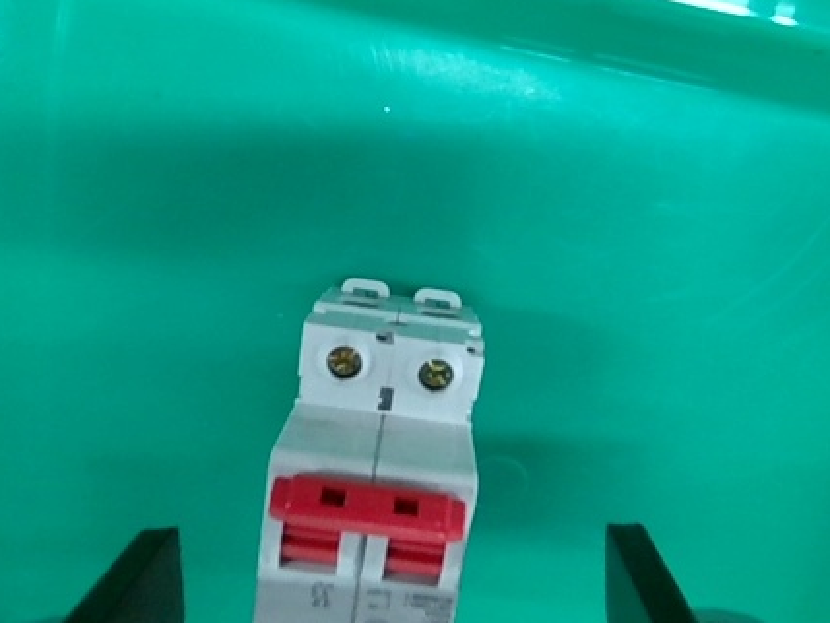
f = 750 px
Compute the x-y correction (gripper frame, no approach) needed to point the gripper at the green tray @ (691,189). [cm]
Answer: right by 7.1 centimeters / up by 7.6 centimeters
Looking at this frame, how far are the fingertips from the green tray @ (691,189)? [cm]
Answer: 10.7 centimeters
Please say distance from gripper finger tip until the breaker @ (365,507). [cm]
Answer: 4.8 centimeters
